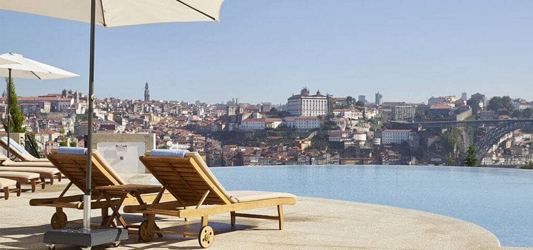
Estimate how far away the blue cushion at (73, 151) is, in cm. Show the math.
Edge pixels: (56, 150), (87, 151)
True span ≈ 24.3 cm
Apparent span = √((87 - 56)² + (151 - 150)²) = 31 px
Focal length ≈ 630 px
Depth = focal length · true span / apparent span = 630 · 24.3 / 31 = 493.8 cm
